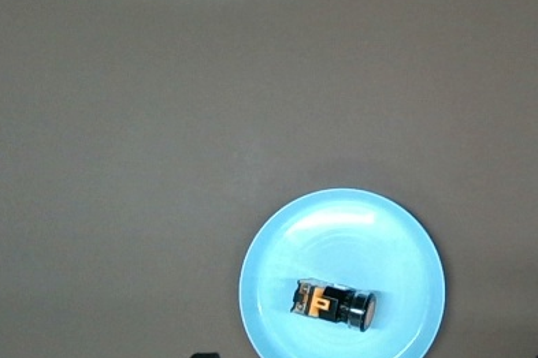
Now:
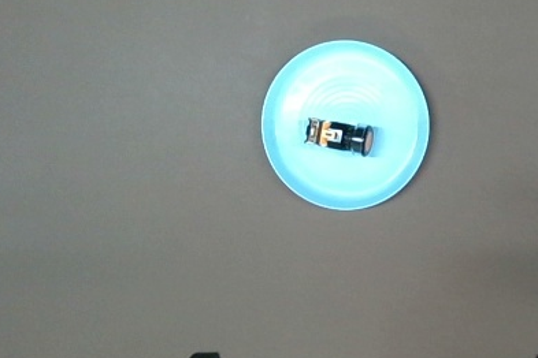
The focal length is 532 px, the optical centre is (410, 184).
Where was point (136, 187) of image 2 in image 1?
[78, 351]
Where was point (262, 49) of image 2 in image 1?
[249, 192]
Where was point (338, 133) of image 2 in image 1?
[333, 302]
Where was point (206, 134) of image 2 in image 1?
[172, 289]
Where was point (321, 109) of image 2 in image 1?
[314, 267]
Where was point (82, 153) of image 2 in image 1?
[17, 305]
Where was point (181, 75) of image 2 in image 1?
[150, 217]
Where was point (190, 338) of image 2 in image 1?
out of view
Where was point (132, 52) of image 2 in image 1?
[95, 187]
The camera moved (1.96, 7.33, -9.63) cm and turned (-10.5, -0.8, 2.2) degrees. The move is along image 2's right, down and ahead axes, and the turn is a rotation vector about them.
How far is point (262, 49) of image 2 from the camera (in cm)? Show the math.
In image 1: (249, 192)
Lens distortion: small
Corrected for the turn = (249, 192) rotated by (10.5, 0.8, -2.2) degrees = (254, 100)
Disparity in y = 100 − 49 = 51 px
Pixels from centre = 100 − 184 = -84 px
Depth = (focal length × move down − pixels from centre × move ahead) ÷ disparity = (532 × 7.33 − (-84) × (-9.63)) ÷ 51 = (3899.56 − 808.92) ÷ 51 = 3090.64 ÷ 51 = 60.6 cm
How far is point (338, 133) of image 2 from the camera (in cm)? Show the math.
In image 1: (333, 302)
Lens distortion: small
Corrected for the turn = (333, 302) rotated by (10.5, 0.8, -2.2) degrees = (345, 205)
Disparity in y = 205 − 133 = 72 px
Pixels from centre = 205 − 184 = 21 px
Depth = (focal length × move down − pixels from centre × move ahead) ÷ disparity = (532 × 7.33 − 21 × (-9.63)) ÷ 72 = (3899.56 − (-202.23)) ÷ 72 = 4101.79 ÷ 72 = 57.0 cm
